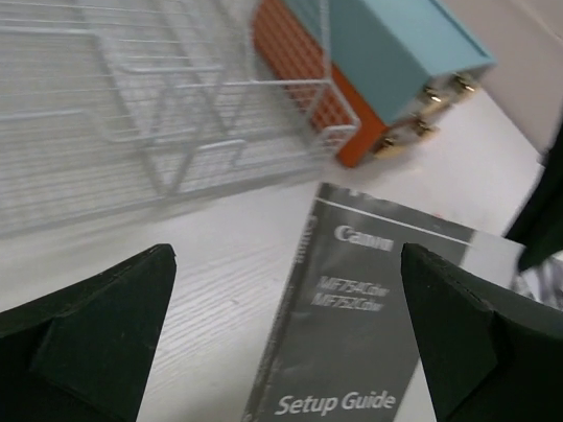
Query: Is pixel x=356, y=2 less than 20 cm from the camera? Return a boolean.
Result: false
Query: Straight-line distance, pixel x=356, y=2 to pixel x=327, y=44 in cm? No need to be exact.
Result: 5 cm
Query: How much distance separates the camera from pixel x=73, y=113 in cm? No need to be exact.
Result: 36 cm
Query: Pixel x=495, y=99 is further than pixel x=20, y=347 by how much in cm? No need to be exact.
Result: 71 cm
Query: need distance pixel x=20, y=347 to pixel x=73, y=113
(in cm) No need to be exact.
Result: 33 cm
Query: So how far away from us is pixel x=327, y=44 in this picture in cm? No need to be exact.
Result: 41 cm
